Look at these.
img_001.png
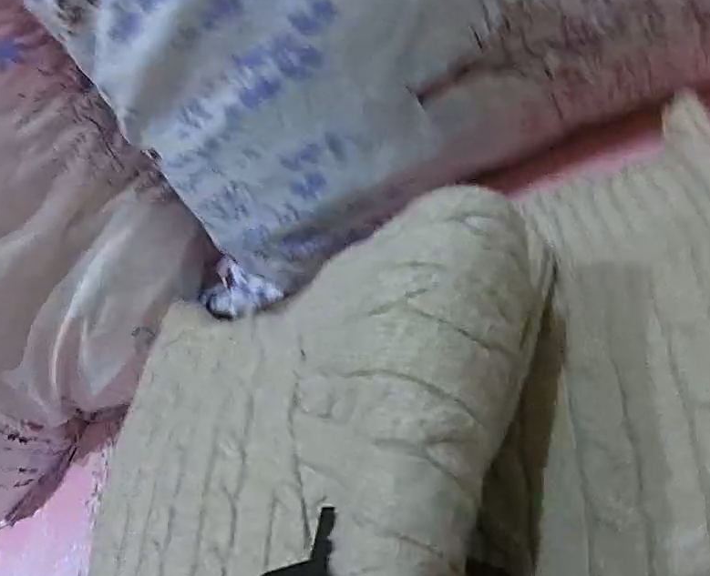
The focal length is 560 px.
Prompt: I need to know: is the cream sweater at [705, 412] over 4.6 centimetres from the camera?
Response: Yes.

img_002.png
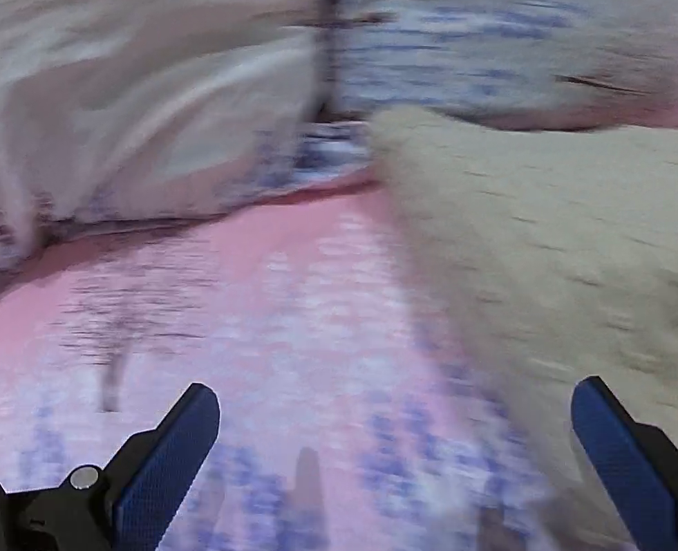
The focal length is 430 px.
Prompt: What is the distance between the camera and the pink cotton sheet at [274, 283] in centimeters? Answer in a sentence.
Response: Its depth is about 21.1 centimetres.

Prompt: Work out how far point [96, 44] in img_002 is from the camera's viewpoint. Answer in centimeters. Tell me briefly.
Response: 17.0 centimetres from the camera.

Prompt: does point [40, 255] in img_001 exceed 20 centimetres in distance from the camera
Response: Yes.

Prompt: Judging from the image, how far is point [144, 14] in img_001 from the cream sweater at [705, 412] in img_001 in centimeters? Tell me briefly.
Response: ~22.0 centimetres

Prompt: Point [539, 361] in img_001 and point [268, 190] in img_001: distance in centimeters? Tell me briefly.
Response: roughly 13.3 centimetres

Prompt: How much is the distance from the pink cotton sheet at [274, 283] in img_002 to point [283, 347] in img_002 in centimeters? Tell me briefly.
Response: ~3.8 centimetres

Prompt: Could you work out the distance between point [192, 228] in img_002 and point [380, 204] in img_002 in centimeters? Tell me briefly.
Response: Roughly 11.2 centimetres in a straight line.

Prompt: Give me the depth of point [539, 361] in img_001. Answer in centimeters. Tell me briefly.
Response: Looks like 14.1 centimetres.

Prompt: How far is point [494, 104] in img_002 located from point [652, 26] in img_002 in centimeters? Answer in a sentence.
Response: That's roughly 16.3 centimetres.

